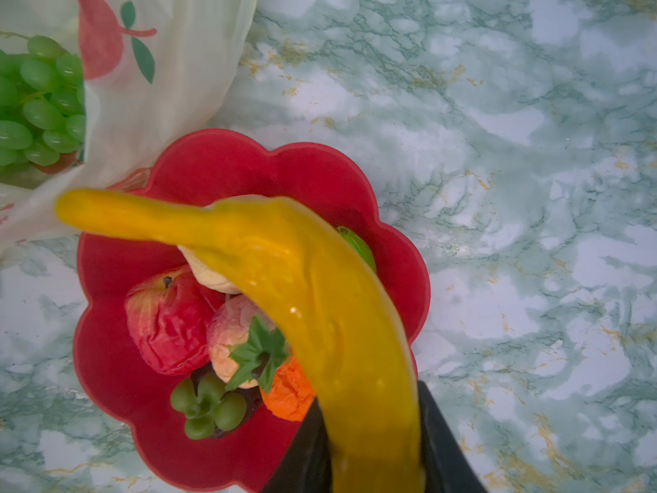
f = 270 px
<question>Tell me the distance from the viewpoint to the red wrinkled fruit at 168,307.</question>
<answer>18 centimeters.</answer>
<question>Quick question, how long is the red wrinkled fruit at 168,307?</question>
<answer>7 centimeters.</answer>
<question>I need the actual distance from the red wrinkled fruit at 168,307 to the red plate at 215,165, not the on-screen one.</question>
<answer>10 centimeters.</answer>
